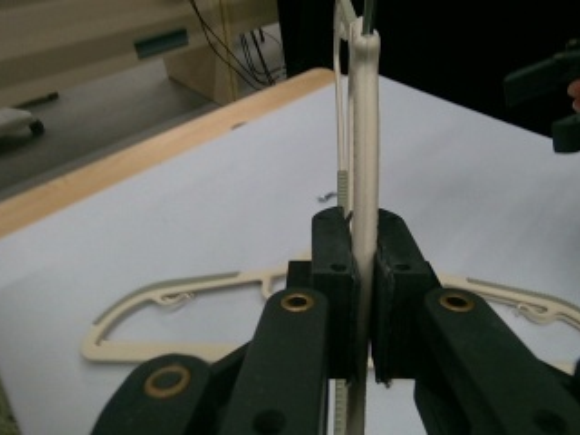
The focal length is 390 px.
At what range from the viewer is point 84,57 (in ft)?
4.427

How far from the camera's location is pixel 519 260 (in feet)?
1.174

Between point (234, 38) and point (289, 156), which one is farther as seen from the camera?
point (234, 38)

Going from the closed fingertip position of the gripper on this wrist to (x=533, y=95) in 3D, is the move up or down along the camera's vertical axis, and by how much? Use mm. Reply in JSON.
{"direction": "up", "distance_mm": 108}

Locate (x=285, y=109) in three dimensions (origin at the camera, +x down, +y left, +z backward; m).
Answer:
(-0.161, 0.006, -0.590)

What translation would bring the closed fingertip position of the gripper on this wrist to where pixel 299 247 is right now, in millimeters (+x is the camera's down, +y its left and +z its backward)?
(22, 6, -273)

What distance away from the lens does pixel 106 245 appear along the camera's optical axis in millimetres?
401

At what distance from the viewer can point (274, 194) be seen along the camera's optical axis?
44.7 cm

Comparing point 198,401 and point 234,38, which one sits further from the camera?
point 234,38

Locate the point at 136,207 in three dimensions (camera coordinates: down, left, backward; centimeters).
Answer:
(-1.1, 16.7, -44.2)

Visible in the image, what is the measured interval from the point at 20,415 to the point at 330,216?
0.296 metres

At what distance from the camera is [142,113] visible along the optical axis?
6.096 ft

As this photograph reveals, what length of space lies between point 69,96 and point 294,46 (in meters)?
1.221

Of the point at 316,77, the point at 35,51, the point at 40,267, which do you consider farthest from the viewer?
the point at 35,51

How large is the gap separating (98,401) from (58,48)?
134.8cm

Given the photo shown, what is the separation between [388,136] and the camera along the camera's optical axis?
20.62 inches

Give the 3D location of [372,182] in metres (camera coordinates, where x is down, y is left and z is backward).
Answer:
(-0.008, -0.018, -0.085)

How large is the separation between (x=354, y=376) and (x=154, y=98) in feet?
6.812

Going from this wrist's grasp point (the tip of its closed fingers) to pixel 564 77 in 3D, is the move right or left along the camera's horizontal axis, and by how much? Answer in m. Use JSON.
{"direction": "right", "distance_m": 0.198}

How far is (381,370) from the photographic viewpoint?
8.2 centimetres

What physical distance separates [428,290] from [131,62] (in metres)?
1.615

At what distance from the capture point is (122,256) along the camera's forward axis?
15.32 inches

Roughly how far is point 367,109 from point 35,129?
2030 mm

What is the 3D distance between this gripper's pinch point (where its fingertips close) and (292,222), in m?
0.300

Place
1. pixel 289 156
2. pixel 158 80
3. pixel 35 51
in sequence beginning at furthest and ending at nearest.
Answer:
1. pixel 158 80
2. pixel 35 51
3. pixel 289 156

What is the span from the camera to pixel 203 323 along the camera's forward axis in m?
0.330
